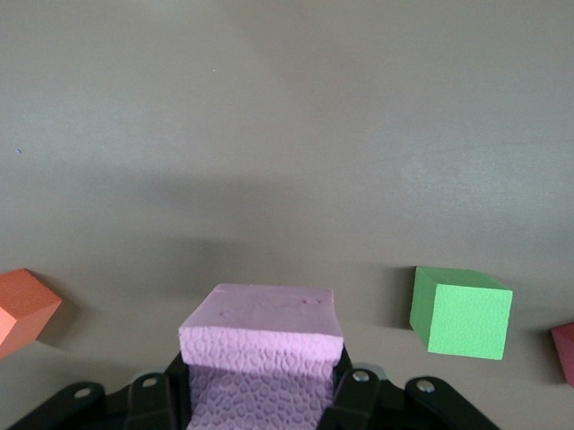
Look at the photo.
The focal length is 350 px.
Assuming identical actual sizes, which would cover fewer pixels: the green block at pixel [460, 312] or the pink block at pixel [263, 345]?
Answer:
the green block
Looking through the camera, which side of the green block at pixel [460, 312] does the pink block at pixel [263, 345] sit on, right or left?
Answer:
left
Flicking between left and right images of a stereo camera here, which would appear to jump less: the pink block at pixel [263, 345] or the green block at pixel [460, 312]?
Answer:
the green block
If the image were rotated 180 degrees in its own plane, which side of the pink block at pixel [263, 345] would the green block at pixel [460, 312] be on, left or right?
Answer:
left
